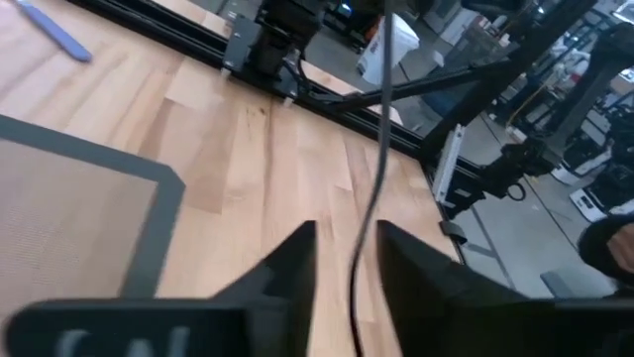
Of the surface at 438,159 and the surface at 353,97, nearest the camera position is the surface at 353,97.
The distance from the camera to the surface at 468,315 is 2 in.
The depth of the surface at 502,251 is 88 in.
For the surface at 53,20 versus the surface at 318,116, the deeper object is the surface at 318,116.
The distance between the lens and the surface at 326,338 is 12 in.
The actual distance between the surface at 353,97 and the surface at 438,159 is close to 9 in.
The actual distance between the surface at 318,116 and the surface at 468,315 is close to 21 in.
